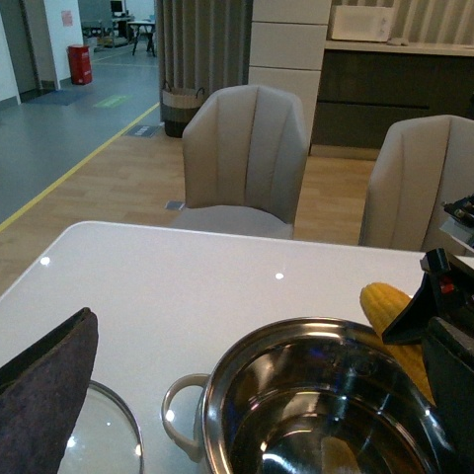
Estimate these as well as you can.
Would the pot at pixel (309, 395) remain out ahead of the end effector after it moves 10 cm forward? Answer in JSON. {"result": true}
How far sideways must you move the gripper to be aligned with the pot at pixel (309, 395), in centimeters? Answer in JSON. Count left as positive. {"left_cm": -8.2}
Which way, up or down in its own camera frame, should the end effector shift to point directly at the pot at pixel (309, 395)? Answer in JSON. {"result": "down"}
